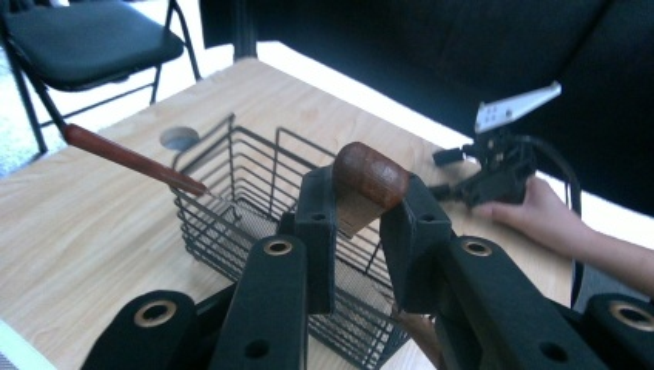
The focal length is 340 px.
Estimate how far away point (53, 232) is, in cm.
33.3
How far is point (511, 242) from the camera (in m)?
0.423
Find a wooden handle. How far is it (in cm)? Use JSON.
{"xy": [80, 137], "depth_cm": 18.2}
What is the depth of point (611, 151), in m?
1.070
